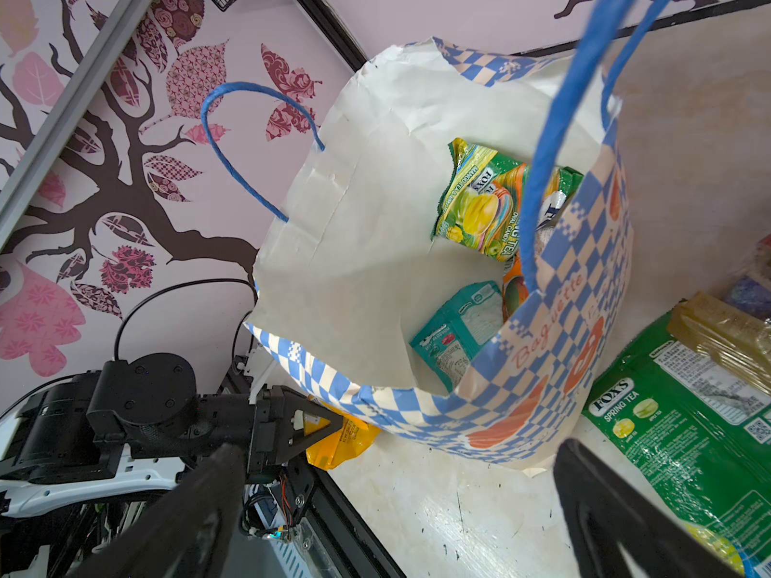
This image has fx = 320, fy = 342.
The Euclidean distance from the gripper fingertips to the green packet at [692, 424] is 27.3 cm.
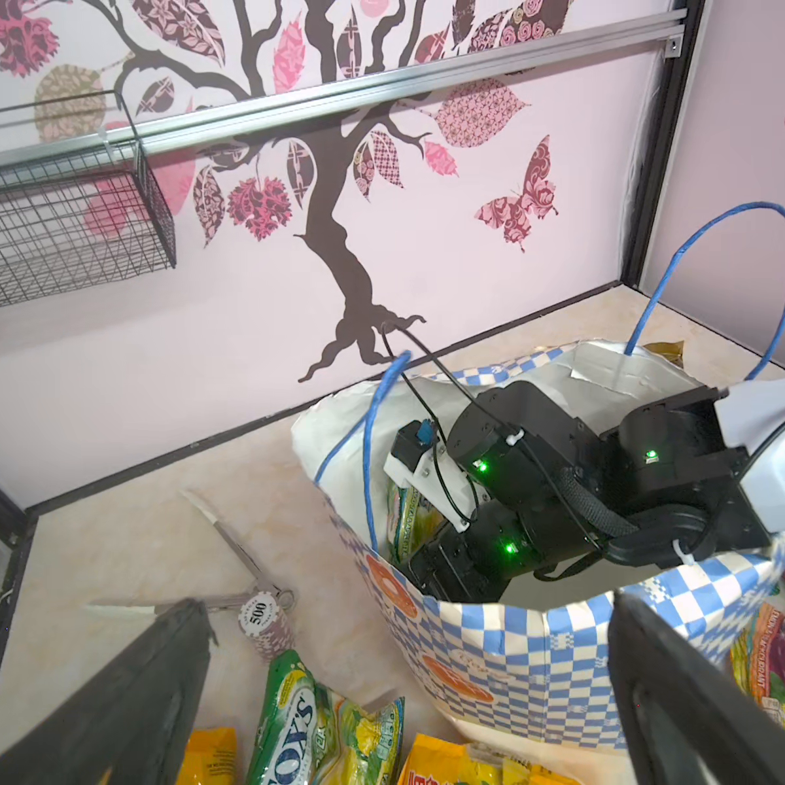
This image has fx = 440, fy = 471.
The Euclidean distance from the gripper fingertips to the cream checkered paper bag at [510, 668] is 17.7 cm.
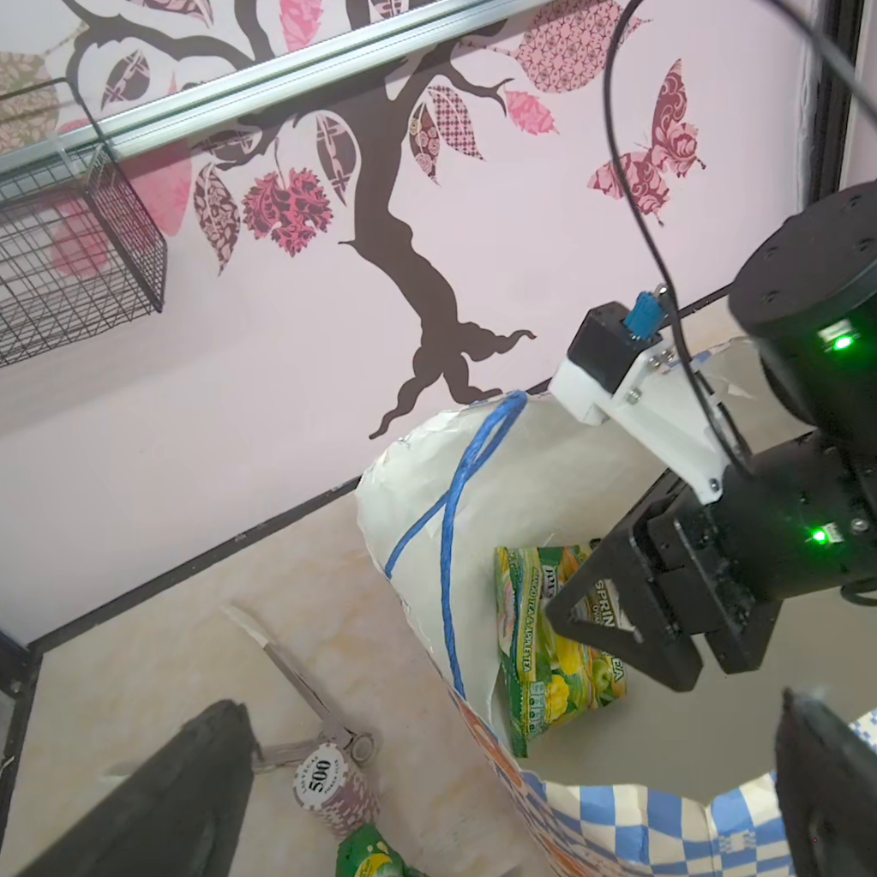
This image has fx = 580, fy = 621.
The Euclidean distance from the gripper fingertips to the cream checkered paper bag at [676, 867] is 13.9 cm.
